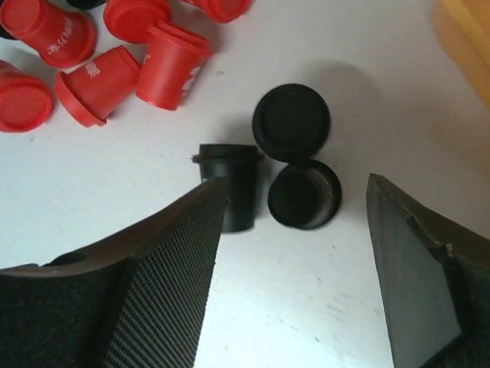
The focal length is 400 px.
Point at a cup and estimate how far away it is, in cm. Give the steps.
Location: (62, 36)
Opposite edges: (38, 51), (57, 6)
Span in pixels = sqrt((57 - 38)^2 + (51 - 6)^2) = 49 px
Physical span ≈ 2.8 cm
Depth = focal length * physical span / span in pixels = 400 * 2.8 / 49 = 22.9 cm
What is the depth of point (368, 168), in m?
0.211
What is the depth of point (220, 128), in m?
0.227
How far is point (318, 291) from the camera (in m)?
0.207
